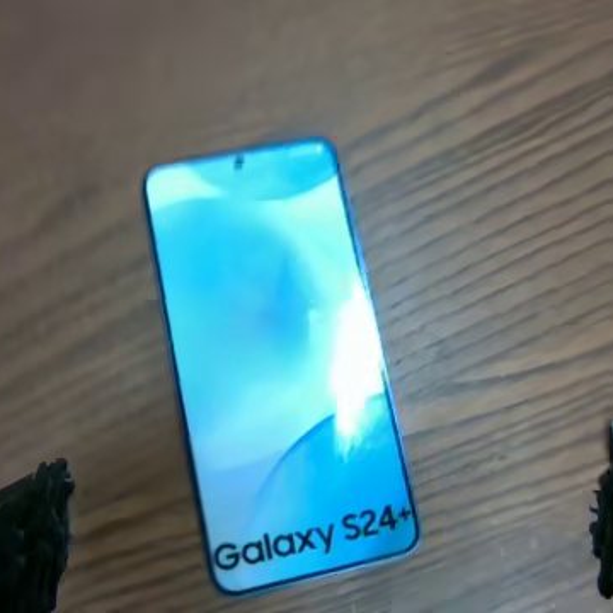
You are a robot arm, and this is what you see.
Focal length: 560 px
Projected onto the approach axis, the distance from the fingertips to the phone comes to nine centimetres.
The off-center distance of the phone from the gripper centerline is two centimetres left.
